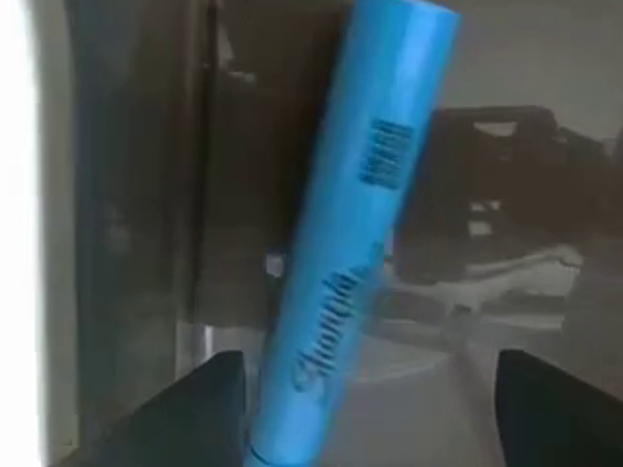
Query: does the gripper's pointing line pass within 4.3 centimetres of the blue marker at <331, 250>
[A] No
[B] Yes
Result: B
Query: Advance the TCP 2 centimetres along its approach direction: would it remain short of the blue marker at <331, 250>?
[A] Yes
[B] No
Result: B
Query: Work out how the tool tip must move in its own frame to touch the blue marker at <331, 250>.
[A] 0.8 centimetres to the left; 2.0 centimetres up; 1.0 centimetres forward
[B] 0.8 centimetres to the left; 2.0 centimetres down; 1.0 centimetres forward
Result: A
